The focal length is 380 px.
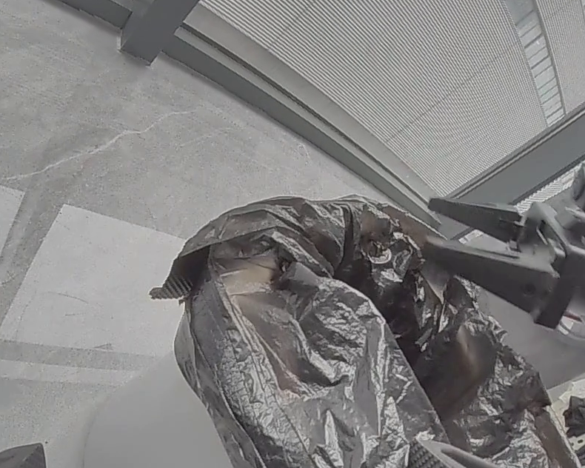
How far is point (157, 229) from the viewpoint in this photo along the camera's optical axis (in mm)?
439

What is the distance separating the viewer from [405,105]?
111.4cm

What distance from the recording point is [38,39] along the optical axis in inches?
17.65

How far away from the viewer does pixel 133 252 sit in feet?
1.290

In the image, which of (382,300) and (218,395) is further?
(382,300)

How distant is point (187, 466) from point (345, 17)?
0.920m

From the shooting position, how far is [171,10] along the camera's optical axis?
57.3cm

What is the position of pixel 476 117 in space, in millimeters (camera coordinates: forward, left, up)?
(1238, -630, 394)

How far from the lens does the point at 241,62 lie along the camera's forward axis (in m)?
0.846

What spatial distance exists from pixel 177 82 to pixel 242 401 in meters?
0.700

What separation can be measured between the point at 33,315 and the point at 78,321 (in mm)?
42

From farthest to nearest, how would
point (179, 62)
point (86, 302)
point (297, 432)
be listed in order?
point (179, 62), point (86, 302), point (297, 432)

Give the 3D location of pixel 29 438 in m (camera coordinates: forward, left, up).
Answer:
(0.218, 0.192, -0.154)

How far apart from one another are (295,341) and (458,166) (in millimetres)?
1521

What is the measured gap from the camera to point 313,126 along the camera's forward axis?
0.988 m

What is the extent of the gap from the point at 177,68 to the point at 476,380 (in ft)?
2.379

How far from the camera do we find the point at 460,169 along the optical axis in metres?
1.482

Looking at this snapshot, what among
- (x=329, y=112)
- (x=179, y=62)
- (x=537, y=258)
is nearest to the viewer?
(x=537, y=258)

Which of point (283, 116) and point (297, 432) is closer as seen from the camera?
point (297, 432)

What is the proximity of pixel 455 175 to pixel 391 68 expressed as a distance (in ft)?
2.216

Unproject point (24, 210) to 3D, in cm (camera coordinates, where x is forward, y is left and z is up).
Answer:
(31.1, 25.5, 2.6)

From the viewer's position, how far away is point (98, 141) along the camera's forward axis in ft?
1.440
